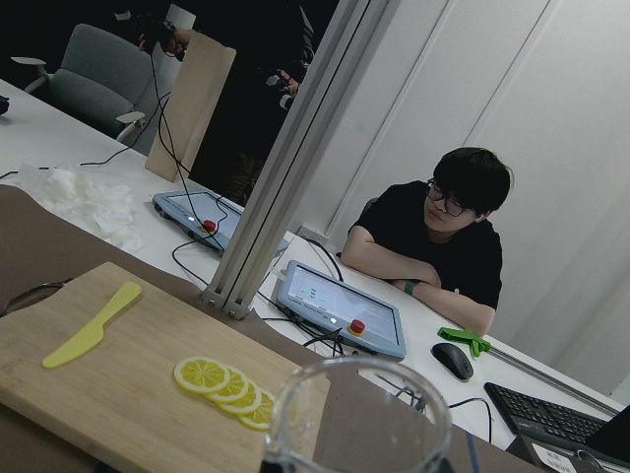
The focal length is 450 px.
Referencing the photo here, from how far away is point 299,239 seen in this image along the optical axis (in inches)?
52.40

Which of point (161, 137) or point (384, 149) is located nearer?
point (161, 137)

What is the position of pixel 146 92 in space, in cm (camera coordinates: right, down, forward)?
(-86.7, -72.8, 232.0)

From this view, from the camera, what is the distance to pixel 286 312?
92.9 centimetres

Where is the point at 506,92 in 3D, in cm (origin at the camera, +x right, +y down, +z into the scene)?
(94.4, -70.9, 225.8)

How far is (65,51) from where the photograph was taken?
2349mm

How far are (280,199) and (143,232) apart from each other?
19.48 inches

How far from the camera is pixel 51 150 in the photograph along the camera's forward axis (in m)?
1.097

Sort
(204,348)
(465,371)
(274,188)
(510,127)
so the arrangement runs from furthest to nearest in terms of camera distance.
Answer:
(510,127) > (465,371) > (274,188) > (204,348)

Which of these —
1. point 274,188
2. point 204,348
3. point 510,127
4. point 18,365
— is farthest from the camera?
point 510,127

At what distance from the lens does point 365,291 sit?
47.99 inches

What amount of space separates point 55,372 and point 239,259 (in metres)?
0.256

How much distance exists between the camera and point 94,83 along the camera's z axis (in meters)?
2.293

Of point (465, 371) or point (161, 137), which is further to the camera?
point (161, 137)

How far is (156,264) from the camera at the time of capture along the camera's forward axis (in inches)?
34.26

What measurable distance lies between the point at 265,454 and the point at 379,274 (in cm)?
120.0

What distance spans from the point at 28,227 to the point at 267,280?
50.5cm

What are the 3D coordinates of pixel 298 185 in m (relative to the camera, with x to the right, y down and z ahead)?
(-0.022, -0.062, 0.573)

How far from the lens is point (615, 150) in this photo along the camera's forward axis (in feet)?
7.445

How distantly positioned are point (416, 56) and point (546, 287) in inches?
55.90

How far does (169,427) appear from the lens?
0.422m

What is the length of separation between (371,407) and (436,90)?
2357 mm

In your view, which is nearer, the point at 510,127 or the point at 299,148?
the point at 299,148
